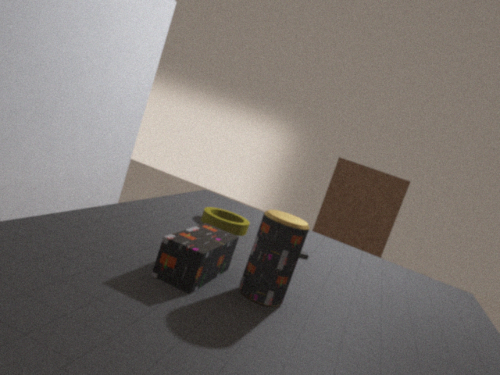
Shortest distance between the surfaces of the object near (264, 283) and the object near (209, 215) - 25 cm
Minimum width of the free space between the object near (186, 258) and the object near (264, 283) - 4 cm
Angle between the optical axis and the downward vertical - 81 degrees
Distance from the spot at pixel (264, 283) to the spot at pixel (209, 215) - 33 cm
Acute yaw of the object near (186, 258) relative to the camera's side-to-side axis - 71 degrees
